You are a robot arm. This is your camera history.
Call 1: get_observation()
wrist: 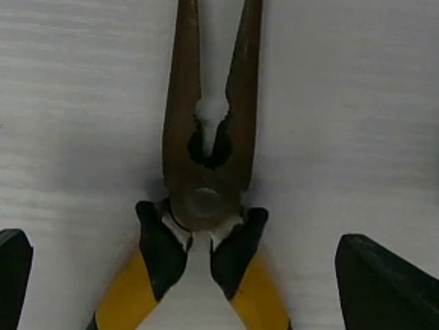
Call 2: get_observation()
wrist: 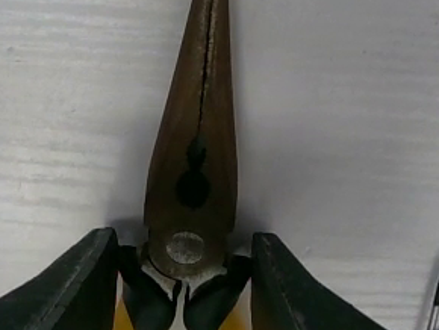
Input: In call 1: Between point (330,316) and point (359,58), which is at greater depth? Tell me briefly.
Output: Farther: point (330,316)
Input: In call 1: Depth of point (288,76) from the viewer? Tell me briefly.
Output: That's 5.9 inches.
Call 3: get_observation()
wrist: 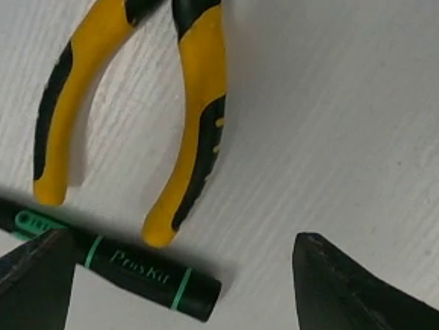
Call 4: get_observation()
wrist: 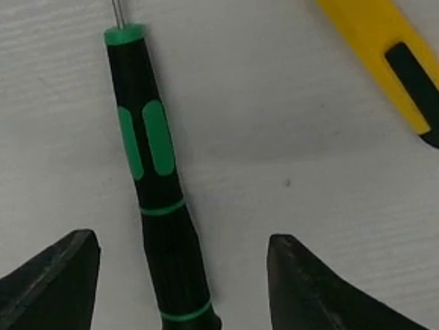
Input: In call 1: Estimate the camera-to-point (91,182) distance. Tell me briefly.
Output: Estimated at 6.3 inches.
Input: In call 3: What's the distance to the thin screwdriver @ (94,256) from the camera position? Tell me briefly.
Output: I'd estimate 8.3 inches.
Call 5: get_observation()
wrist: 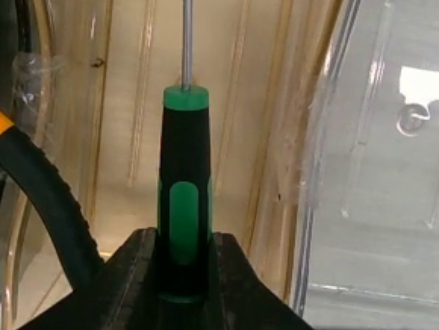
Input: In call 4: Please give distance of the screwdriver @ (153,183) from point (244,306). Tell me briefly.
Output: Around 2.3 inches.
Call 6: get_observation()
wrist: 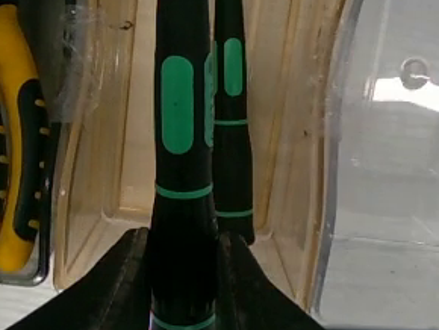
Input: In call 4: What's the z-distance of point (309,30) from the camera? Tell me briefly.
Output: Depth: 6.2 inches.
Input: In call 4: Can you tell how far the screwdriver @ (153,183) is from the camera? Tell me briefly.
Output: The screwdriver @ (153,183) sits about 6.3 inches away.
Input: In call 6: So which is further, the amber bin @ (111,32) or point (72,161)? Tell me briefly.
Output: The amber bin @ (111,32) is the more distant one.
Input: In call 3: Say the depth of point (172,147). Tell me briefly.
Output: Approximately 8.0 inches.
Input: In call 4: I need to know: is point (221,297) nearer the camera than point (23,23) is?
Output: No.
